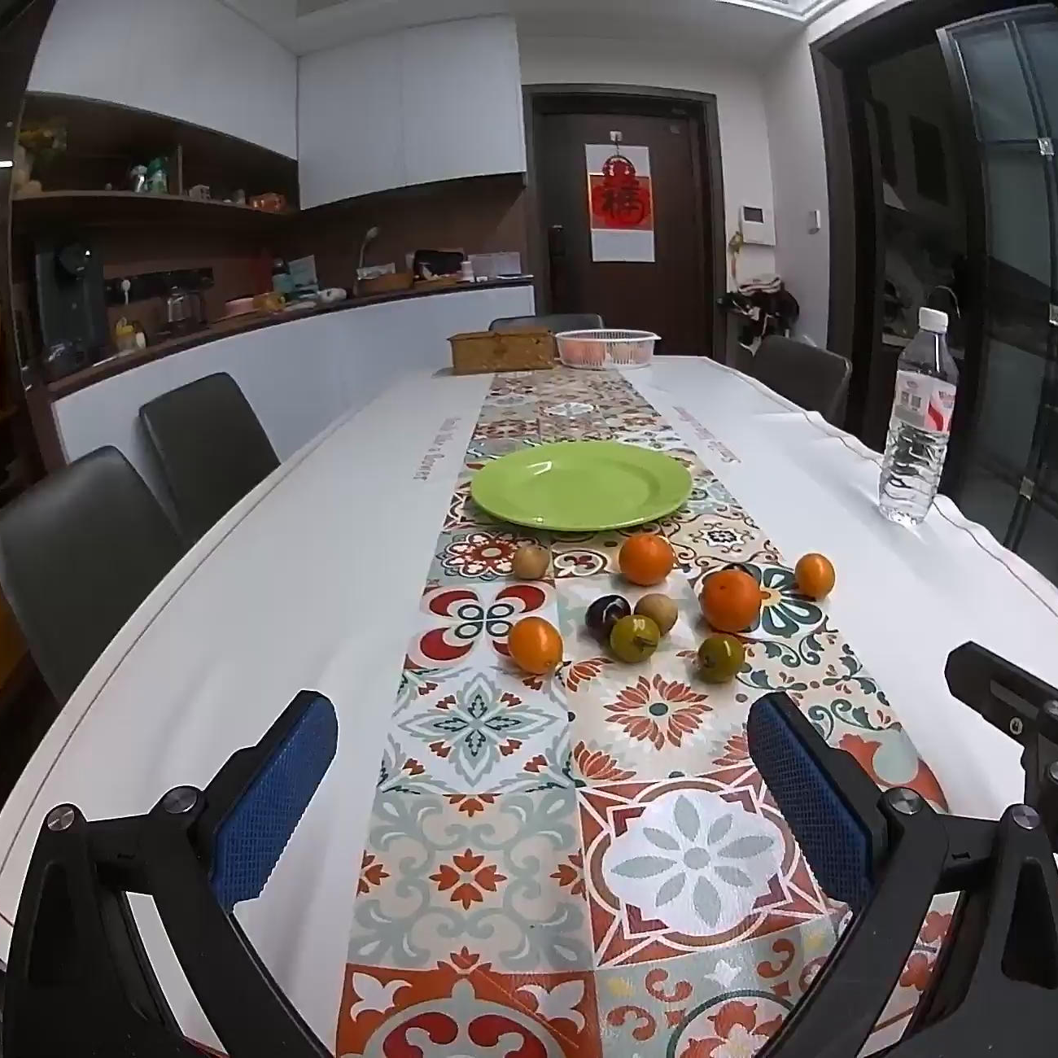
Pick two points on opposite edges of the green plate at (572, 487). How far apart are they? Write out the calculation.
Real size ≈ 21.5 cm
Edges: (471, 486), (691, 486)
Size in pixels = 691 − 471 = 220 px
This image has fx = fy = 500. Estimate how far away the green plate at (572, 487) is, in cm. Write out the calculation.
Distance = focal length × real size / size in pixels = 500 × 21.5 / 220 = 48.9 cm
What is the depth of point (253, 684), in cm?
28.5
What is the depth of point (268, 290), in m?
1.97
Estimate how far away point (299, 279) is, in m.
2.03
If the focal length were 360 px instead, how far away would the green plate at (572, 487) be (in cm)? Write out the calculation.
Distance = focal length × real size / size in pixels = 360 × 21.5 / 220 = 35.2 cm
